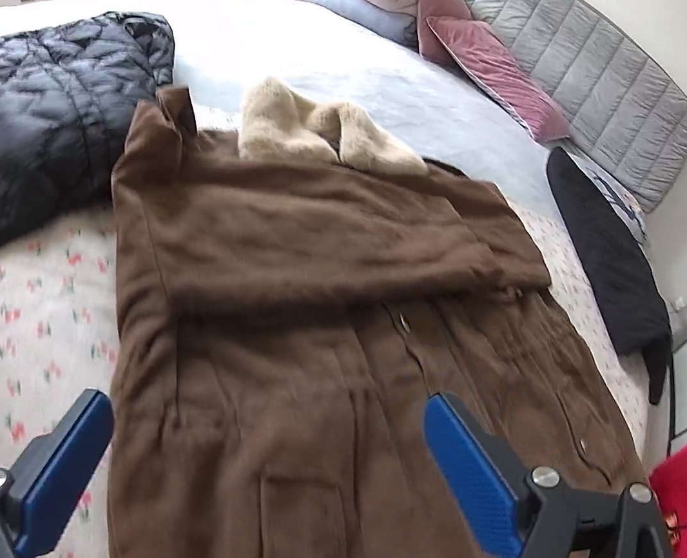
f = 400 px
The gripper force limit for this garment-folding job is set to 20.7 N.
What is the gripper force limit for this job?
The gripper force limit is 20.7 N.
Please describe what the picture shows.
The picture shows a brown coat with a cream fluffy collar laid on a bed, with a dark quilted item, pillows and a grey padded headboard around it, and two blue-padded gripper fingers in the foreground.
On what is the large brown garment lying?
The brown garment is lying on a bed.
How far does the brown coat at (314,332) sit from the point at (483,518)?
The straight-line distance between the point at (483,518) and the brown coat at (314,332) is 229 mm.
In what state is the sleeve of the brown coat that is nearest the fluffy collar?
Folded across the coat.
